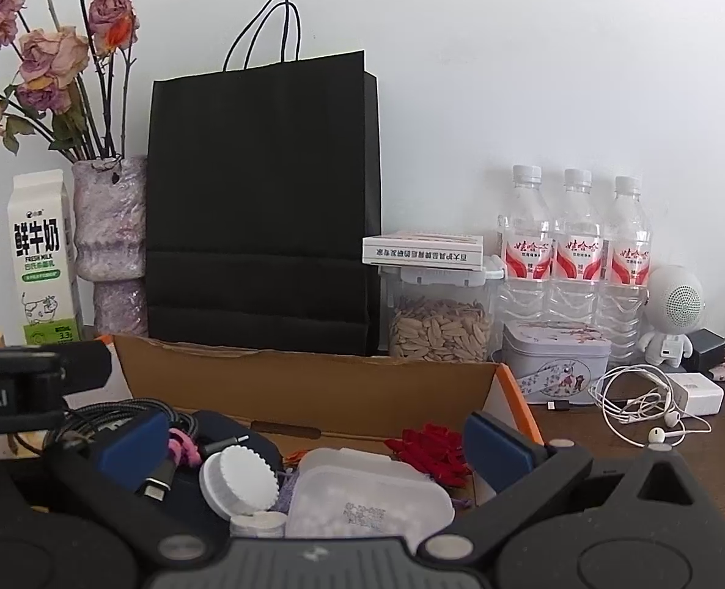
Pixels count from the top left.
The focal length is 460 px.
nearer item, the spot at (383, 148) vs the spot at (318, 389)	the spot at (318, 389)
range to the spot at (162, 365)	35.0 cm
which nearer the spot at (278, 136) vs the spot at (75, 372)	the spot at (75, 372)
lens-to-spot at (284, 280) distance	44.6 cm
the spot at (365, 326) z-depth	43.8 cm
